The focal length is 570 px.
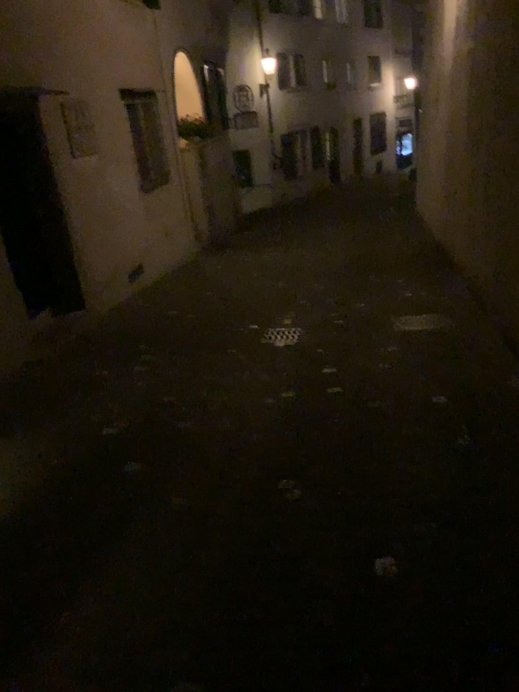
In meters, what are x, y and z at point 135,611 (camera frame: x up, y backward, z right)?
(-0.98, -2.06, -0.44)

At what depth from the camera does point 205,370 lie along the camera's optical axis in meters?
4.53

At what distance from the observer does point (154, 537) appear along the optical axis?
8.13 feet

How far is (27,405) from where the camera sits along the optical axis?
159 inches

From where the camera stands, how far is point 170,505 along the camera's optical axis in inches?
107

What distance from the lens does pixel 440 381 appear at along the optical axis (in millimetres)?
3781

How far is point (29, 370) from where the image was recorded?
4.84m

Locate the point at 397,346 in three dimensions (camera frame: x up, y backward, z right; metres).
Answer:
(-0.06, -4.48, 1.09)

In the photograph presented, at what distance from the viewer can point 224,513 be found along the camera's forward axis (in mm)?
2609

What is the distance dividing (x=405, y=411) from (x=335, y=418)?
42 cm

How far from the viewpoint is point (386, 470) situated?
277 cm

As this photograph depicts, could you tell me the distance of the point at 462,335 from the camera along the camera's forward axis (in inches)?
176

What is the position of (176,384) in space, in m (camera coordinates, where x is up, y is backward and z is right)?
(-0.34, -4.28, -0.62)

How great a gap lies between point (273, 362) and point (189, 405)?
0.93m
